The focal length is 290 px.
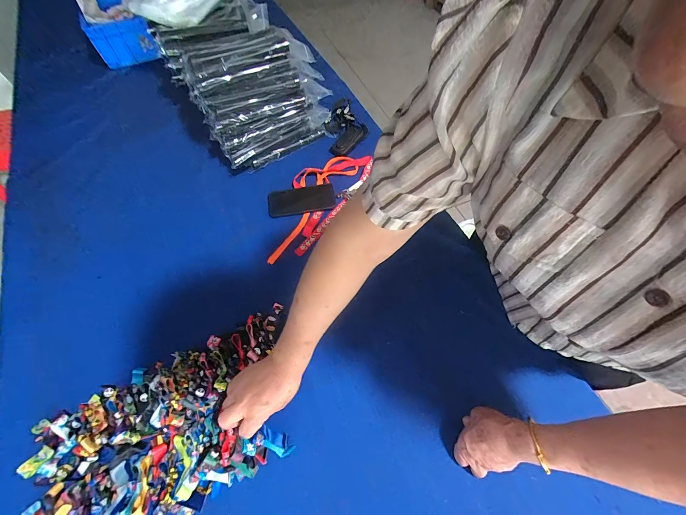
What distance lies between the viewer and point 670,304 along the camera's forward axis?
0.19 m

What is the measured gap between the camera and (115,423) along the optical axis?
499 millimetres

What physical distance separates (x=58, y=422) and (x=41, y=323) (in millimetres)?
257

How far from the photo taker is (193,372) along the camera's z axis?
1.799 ft

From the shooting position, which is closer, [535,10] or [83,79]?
[535,10]

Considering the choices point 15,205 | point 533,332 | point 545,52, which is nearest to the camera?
point 545,52

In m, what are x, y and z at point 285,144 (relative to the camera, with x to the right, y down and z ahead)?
(-0.165, -0.323, 0.837)

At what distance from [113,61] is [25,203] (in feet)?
2.01

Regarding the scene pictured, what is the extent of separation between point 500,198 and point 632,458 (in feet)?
1.00

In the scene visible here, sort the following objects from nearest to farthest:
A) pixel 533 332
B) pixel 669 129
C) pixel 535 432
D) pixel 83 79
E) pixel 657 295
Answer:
pixel 669 129
pixel 657 295
pixel 535 432
pixel 533 332
pixel 83 79

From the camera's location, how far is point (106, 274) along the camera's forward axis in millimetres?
702

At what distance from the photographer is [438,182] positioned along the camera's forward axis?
10.24 inches

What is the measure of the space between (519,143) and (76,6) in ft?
4.41

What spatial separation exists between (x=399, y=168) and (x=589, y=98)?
0.14 meters

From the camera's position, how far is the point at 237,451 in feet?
1.56

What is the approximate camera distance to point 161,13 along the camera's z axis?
2.698 feet

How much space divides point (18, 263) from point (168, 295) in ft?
1.05

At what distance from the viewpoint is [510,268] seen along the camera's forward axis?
26.4 cm

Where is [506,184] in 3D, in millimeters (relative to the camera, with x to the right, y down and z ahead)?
(127, -57, 230)

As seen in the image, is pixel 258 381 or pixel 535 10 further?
pixel 258 381

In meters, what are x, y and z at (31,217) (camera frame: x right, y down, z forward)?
(-0.749, -0.096, 0.707)

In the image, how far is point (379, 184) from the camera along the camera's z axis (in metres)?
0.30

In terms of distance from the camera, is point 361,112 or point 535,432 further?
point 361,112
